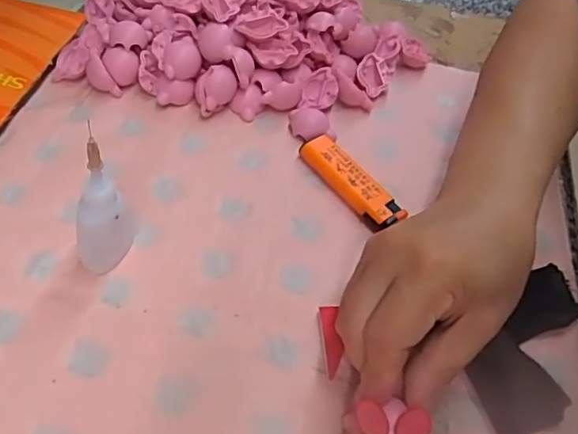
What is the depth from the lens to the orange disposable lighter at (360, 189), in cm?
35.1
